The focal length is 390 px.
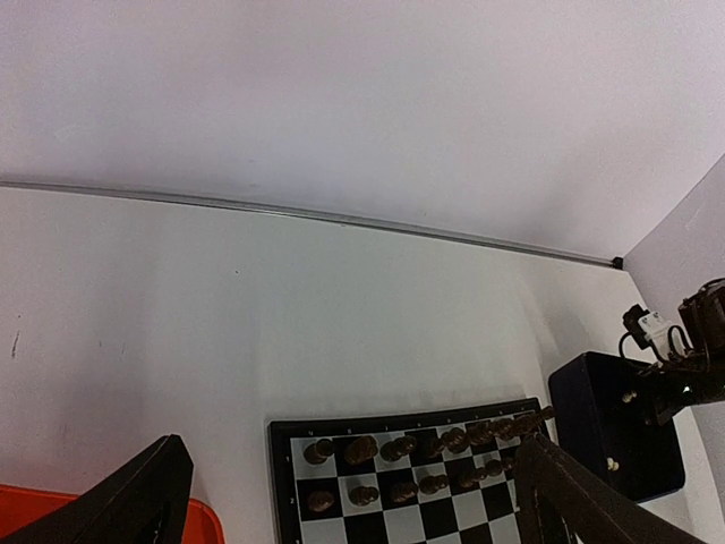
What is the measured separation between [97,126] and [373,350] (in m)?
0.364

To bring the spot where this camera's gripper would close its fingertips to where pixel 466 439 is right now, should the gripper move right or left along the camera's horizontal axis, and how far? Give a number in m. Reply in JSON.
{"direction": "right", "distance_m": 0.095}

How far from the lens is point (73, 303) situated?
28.0 centimetres

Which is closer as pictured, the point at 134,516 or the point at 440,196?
the point at 134,516

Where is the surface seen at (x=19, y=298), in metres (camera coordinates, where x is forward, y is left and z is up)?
(0.259, 0.301, -0.030)

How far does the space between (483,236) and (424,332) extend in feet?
0.797

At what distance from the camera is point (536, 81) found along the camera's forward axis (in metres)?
0.359

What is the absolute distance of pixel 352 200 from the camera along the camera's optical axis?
47.1cm

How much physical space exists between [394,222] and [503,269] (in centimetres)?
16.6

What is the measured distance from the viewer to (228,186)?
0.423 m

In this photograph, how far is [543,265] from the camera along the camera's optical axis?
555 mm

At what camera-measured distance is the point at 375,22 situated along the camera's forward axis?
297mm

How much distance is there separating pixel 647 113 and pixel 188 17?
569 mm

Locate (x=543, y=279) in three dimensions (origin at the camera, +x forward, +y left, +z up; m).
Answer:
(0.532, -0.288, -0.020)

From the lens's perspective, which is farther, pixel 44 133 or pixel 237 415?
pixel 44 133

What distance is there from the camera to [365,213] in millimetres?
492

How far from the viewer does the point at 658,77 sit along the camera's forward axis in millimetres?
352

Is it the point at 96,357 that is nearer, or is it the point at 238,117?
the point at 96,357

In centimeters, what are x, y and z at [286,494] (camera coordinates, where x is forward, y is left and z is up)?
(24.1, 4.7, -16.4)

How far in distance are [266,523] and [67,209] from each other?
359 mm

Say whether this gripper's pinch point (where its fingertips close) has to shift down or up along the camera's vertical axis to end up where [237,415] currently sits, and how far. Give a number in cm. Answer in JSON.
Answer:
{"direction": "down", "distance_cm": 6.5}

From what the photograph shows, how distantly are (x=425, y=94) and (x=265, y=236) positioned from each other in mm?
224

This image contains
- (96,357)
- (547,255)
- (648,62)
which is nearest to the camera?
(96,357)

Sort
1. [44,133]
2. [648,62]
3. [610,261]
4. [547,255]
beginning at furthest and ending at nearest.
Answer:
1. [610,261]
2. [547,255]
3. [648,62]
4. [44,133]

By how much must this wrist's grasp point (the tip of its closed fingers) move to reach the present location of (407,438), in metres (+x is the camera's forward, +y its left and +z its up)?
(0.169, -0.041, -0.073)

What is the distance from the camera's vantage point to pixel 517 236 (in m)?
0.581

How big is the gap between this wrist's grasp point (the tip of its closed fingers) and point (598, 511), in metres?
0.062
